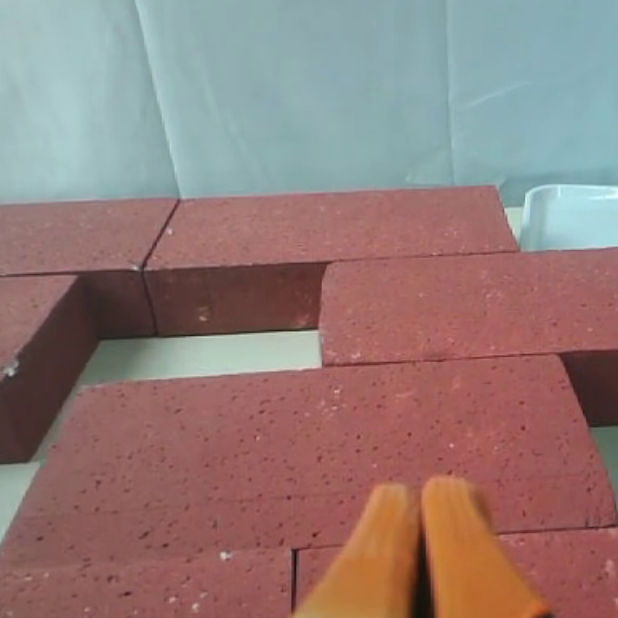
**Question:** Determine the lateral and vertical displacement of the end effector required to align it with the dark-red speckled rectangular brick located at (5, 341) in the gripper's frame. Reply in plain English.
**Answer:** You'd move 22.2 cm left and 8.2 cm down.

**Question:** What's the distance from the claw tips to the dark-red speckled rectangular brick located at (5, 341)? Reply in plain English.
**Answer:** About 38.1 cm straight-line.

